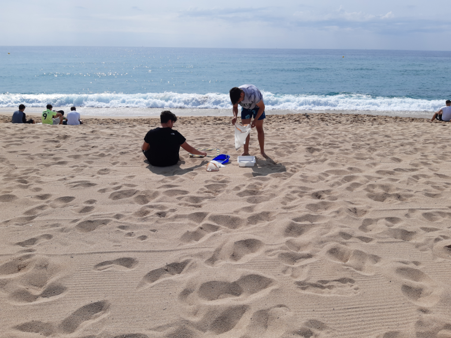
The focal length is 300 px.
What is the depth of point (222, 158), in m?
5.012
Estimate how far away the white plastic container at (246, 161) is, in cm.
471.5
